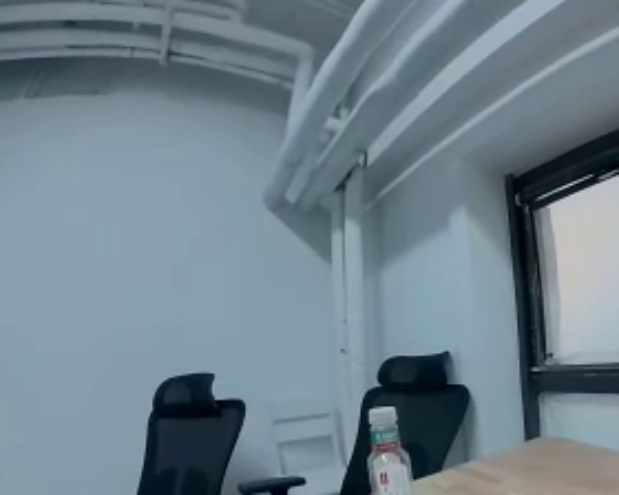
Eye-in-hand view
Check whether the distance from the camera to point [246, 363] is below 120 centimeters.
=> No
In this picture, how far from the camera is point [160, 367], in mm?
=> It's 1816 millimeters away.
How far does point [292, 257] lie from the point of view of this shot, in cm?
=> Maybe 219.8 centimeters.
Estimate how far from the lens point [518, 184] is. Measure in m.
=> I'd estimate 1.295 meters.
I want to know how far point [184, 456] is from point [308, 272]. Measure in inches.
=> Approximately 49.1 inches.
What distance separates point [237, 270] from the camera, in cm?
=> Depth: 208.9 centimeters.
